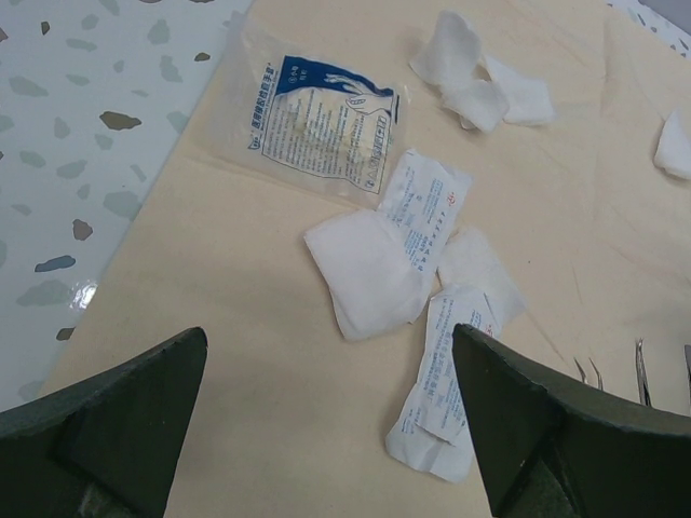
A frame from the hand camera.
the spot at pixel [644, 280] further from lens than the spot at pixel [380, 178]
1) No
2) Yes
2)
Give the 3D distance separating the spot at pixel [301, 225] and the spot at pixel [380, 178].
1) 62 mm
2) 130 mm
1)
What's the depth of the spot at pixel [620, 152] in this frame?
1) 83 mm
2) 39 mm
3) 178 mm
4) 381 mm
4)
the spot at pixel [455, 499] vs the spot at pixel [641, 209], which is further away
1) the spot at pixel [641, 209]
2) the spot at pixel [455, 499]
1)
